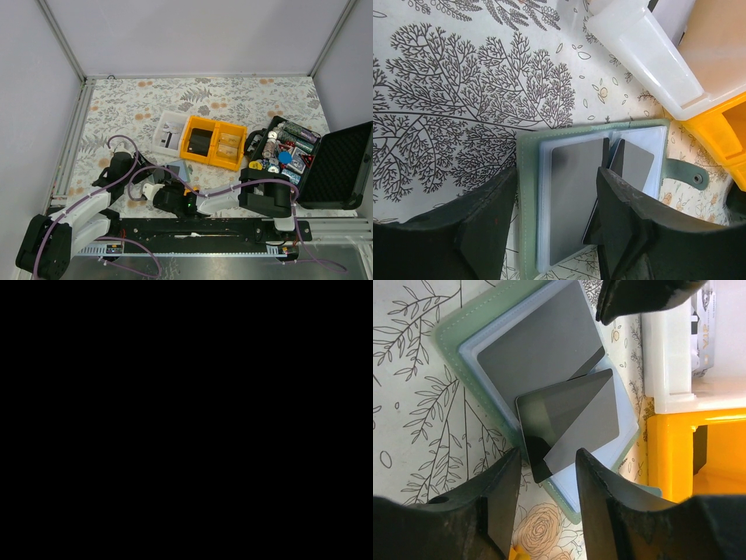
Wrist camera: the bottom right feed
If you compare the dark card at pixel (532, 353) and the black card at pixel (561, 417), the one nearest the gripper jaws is the black card.
